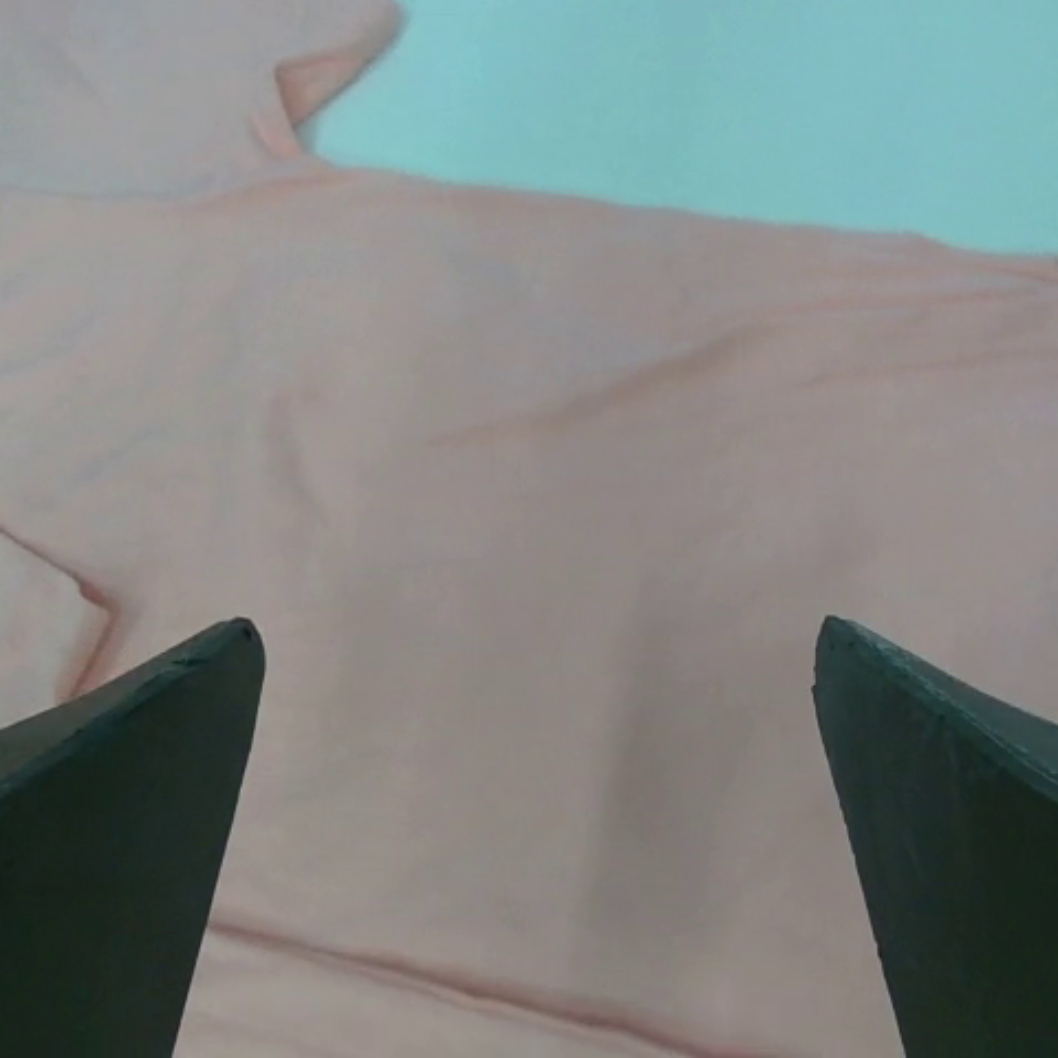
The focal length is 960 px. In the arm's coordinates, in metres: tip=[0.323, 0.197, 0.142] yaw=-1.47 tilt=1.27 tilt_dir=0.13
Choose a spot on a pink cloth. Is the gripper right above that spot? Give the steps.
Pink cloth: at (532, 439)
Where the gripper would land: (597, 763)
Offset right in the image ~ -0.018 m
Offset up in the image ~ 0.101 m
Image right, in the arm's axes = (cos(yaw), sin(yaw)) = (cos(-1.47), sin(-1.47)) = (0.101, -0.995)
Image up, in the arm's axes = (-sin(yaw), cos(yaw)) = (0.995, 0.101)
Move = offset right * image right + offset up * image up = -0.018 * (0.101, -0.995) + 0.101 * (0.995, 0.101) = (0.099, 0.028) m
Target = tip + move = (0.323, 0.197) + (0.099, 0.028) = (0.422, 0.225) m
Distance to move = sqrt(0.099**2 + 0.028**2) = 0.103 m
Lined up (within 0.02 m)? 0.103 >= 0.02, so no
